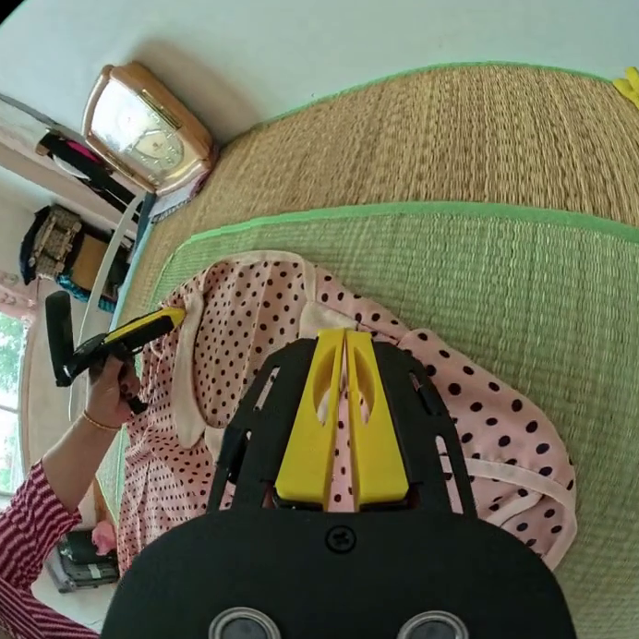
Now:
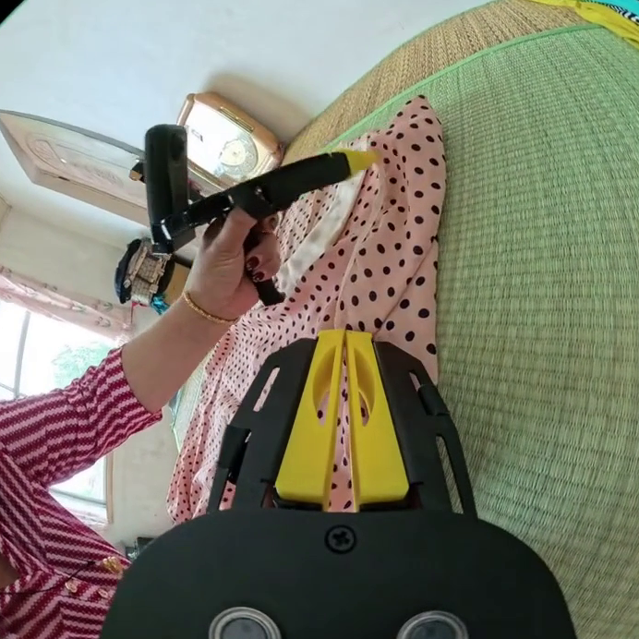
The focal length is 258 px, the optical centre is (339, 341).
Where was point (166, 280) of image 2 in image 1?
[73, 256]
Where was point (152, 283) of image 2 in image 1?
[59, 261]
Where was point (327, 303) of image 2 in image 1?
hidden
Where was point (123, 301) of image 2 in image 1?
[27, 282]
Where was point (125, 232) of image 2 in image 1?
[34, 196]
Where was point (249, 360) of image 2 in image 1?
[173, 506]
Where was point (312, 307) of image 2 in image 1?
hidden
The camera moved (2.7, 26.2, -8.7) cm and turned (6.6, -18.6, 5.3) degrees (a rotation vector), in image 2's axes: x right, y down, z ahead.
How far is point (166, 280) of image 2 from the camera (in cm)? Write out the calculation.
Match in image 1: (73, 256)
Lens distortion: too large to triangulate
Depth ≈ 200.2 cm
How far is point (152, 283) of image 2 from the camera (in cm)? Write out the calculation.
Match in image 1: (59, 261)
Lens distortion: too large to triangulate
Depth ≈ 185.2 cm
